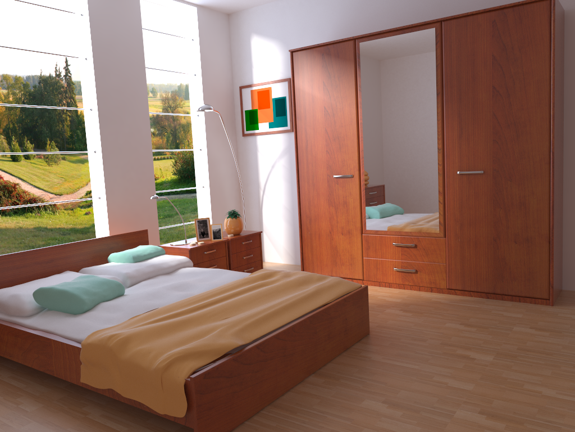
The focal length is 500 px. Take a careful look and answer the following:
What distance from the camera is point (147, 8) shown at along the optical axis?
6.38 m

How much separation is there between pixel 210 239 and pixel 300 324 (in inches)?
77.1

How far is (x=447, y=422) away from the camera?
197 centimetres

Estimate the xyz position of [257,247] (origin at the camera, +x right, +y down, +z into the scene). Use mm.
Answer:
(-274, 284, 4542)

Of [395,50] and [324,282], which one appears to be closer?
[324,282]

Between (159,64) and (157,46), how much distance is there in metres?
0.24

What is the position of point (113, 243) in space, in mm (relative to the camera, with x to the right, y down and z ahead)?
(-1329, 208, 3808)

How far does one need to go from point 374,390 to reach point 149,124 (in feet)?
10.1

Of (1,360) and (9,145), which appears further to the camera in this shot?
(9,145)

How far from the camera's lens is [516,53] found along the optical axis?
326 centimetres

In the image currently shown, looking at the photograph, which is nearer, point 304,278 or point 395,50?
point 304,278

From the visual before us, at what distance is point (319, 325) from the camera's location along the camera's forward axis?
2.51 meters

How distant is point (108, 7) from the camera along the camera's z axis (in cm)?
402

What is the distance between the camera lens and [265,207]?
5205mm

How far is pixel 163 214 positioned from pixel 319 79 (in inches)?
133

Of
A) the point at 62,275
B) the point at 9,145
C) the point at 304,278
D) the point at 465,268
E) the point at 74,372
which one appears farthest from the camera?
the point at 9,145

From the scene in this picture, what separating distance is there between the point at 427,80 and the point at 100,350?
281cm

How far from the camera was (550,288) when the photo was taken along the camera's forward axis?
3326mm

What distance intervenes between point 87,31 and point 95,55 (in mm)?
190

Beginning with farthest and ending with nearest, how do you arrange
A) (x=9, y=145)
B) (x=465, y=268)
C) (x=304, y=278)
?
(x=9, y=145)
(x=465, y=268)
(x=304, y=278)

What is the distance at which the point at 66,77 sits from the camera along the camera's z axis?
5813mm

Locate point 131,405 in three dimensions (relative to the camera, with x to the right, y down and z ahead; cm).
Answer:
(-70, 85, 225)

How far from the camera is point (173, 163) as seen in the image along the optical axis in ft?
22.0
